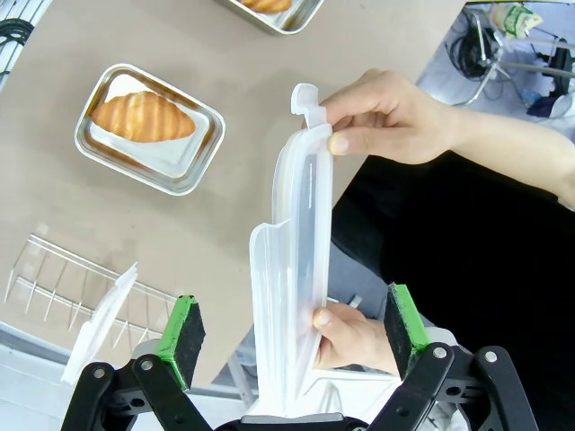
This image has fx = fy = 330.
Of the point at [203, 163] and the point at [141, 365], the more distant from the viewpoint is the point at [203, 163].
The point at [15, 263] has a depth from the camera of 16in.
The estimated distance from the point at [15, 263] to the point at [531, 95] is 128in.
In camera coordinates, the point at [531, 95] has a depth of 82in.
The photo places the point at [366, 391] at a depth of 39in.
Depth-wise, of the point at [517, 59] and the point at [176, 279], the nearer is the point at [176, 279].
